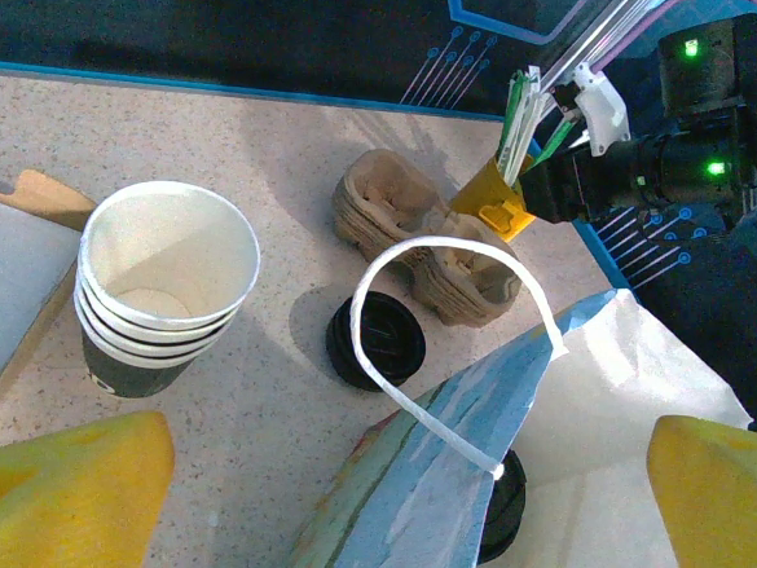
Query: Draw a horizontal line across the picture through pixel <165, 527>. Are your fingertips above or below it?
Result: Above
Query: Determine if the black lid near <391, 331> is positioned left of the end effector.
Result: Yep
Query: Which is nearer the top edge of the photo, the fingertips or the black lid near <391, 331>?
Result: The black lid near <391, 331>
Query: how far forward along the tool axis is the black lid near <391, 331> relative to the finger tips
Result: 33.0 centimetres
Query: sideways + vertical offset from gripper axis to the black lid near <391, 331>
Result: Left: 1.7 centimetres, down: 21.0 centimetres
